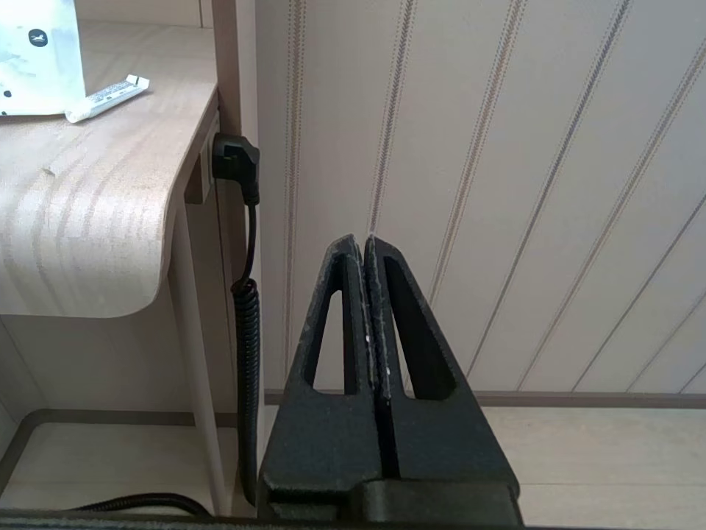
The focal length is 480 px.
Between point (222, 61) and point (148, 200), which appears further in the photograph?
point (222, 61)

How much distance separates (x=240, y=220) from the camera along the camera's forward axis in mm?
437

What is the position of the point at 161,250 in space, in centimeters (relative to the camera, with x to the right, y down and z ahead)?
(-10.4, -0.8, 25.1)

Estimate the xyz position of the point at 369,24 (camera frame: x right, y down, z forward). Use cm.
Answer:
(1.6, -24.4, 48.4)

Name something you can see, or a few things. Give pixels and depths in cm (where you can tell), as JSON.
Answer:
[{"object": "coiled black cable", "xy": [248, 323]}, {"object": "small white tube", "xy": [107, 97], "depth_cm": 32.0}]

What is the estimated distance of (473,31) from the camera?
1.626 ft

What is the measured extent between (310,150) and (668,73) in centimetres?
40.5

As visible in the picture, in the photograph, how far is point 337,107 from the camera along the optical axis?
0.539m

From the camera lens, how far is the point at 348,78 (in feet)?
1.699

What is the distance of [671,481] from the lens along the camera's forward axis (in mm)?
889

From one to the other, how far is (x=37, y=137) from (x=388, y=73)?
13.95 inches

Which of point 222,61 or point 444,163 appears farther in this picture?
point 444,163

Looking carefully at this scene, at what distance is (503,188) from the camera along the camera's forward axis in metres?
0.628

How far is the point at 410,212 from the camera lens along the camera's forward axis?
25.35 inches

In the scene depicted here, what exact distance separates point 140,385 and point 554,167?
29.60 inches

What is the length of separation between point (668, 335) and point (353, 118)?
2.237ft

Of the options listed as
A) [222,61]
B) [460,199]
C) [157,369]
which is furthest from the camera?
[157,369]

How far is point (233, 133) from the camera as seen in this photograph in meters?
0.383
